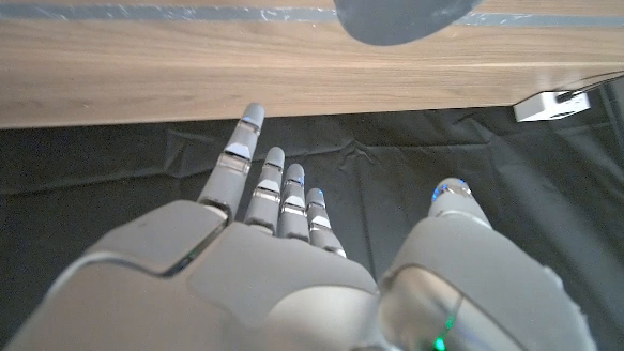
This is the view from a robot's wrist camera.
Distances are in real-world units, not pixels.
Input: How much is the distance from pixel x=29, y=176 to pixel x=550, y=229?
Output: around 100.8 cm
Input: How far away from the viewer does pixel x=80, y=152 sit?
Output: around 41.3 cm
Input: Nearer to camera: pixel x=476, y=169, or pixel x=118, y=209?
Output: pixel x=118, y=209
